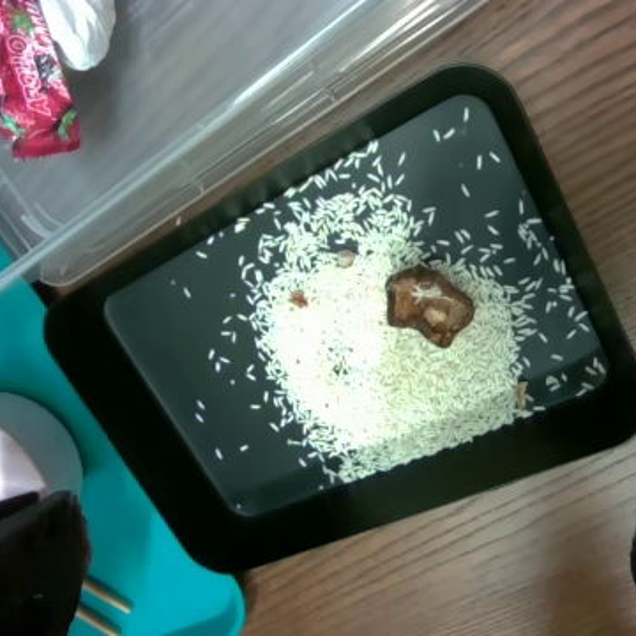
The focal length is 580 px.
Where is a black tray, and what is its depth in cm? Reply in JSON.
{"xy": [234, 536], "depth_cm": 36.0}
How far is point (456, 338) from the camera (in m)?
0.300
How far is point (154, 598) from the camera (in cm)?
41.1
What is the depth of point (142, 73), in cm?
29.5
